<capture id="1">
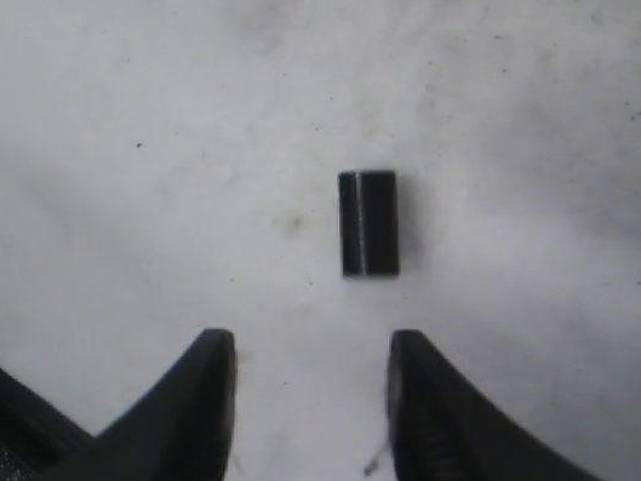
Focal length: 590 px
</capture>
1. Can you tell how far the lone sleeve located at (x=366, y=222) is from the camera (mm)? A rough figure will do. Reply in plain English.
The depth of the lone sleeve located at (x=366, y=222) is 182 mm.
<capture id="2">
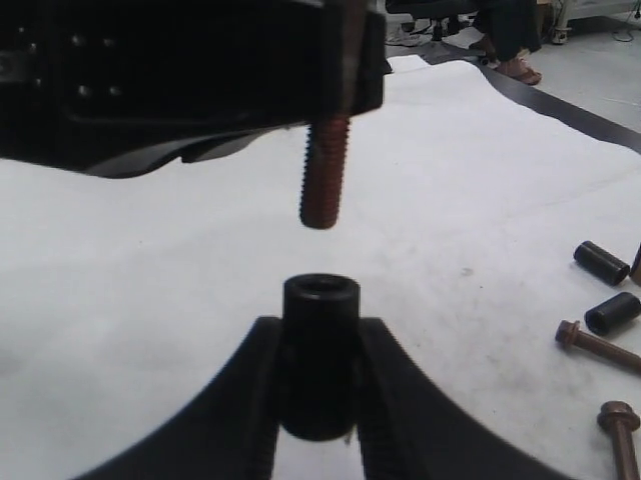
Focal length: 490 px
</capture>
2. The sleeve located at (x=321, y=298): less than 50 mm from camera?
no
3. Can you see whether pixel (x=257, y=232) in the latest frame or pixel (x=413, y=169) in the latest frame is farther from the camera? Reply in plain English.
Of the pair pixel (x=257, y=232) in the latest frame and pixel (x=413, y=169) in the latest frame, the one farther out is pixel (x=413, y=169) in the latest frame.
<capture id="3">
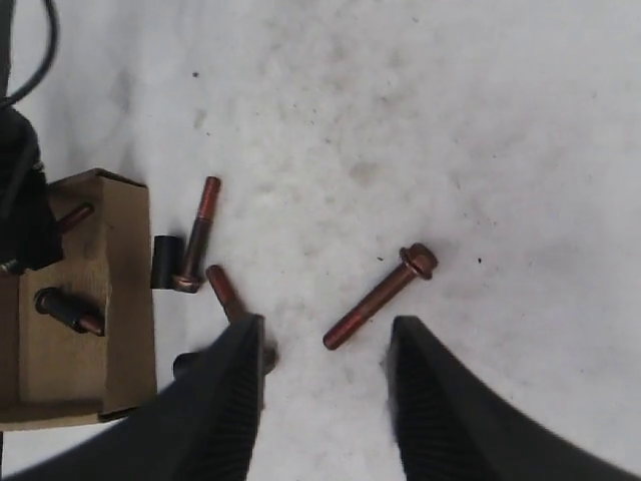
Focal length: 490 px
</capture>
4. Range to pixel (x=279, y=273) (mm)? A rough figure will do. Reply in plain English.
Looking through the camera, pixel (x=279, y=273) is about 285 mm away.
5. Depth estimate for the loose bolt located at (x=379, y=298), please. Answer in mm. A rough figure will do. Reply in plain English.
Measured from the camera, the loose bolt located at (x=379, y=298) is 243 mm away.
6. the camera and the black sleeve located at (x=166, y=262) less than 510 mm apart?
yes
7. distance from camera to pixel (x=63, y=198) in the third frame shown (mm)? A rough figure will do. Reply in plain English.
Pixel (x=63, y=198) in the third frame shown appears at a camera distance of 350 mm.
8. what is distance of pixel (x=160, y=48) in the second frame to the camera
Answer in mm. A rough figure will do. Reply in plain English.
The distance between the lens and pixel (x=160, y=48) in the second frame is 111 mm.
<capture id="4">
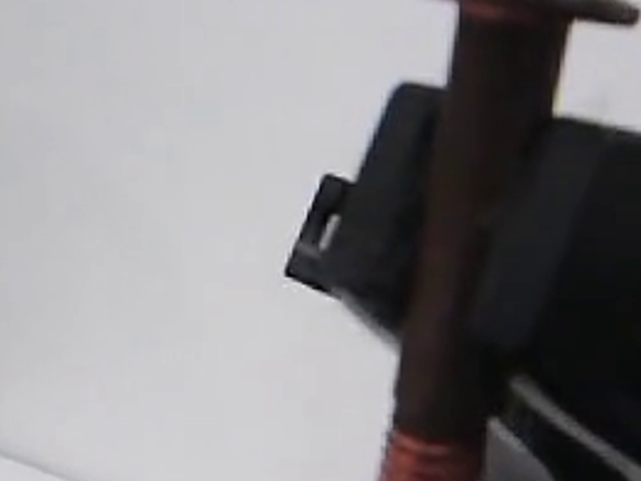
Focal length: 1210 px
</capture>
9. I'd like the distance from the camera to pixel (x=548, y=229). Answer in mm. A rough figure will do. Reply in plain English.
Seen from the camera, pixel (x=548, y=229) lies at a depth of 101 mm.
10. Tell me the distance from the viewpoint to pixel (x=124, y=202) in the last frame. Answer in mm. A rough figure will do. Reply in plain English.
Pixel (x=124, y=202) in the last frame lies at roughly 797 mm from the camera.
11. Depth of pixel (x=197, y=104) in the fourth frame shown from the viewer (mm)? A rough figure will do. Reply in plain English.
Along the camera's viewing axis, pixel (x=197, y=104) in the fourth frame shown is 771 mm out.
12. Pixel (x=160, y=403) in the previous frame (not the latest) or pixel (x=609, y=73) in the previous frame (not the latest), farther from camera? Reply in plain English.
Of the pair pixel (x=160, y=403) in the previous frame (not the latest) and pixel (x=609, y=73) in the previous frame (not the latest), the one farther out is pixel (x=609, y=73) in the previous frame (not the latest).
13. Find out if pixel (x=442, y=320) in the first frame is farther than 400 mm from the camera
no
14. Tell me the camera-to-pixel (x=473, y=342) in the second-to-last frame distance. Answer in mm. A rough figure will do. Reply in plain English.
The z-distance from the camera to pixel (x=473, y=342) in the second-to-last frame is 227 mm.
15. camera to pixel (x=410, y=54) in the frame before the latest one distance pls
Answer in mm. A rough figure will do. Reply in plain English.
Pixel (x=410, y=54) in the frame before the latest one lies at roughly 266 mm from the camera.
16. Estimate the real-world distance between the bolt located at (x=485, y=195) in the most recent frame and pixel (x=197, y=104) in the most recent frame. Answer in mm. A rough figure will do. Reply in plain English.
As the crow flies, the bolt located at (x=485, y=195) in the most recent frame to pixel (x=197, y=104) in the most recent frame is 680 mm.
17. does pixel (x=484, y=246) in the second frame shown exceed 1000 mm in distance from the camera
no
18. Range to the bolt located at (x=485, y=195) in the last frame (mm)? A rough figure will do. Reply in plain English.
The bolt located at (x=485, y=195) in the last frame appears at a camera distance of 102 mm.
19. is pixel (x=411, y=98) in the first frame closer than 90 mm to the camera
no
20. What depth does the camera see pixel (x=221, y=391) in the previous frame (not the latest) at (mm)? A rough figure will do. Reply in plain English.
Pixel (x=221, y=391) in the previous frame (not the latest) lies at roughly 82 mm from the camera.
